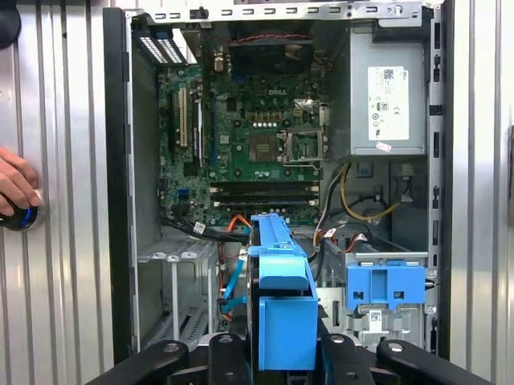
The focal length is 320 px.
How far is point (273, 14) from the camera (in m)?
0.32
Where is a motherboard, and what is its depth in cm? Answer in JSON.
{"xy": [248, 135], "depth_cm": 48.0}
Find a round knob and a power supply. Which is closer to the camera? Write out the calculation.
Round knob: at (18, 218), depth ~ 47.4 cm
Power supply: at (389, 95), depth ~ 33.7 cm
Compare the depths: 33.7 < 47.4
Answer: power supply
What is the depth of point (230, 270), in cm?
44.7
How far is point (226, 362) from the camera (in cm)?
9.7
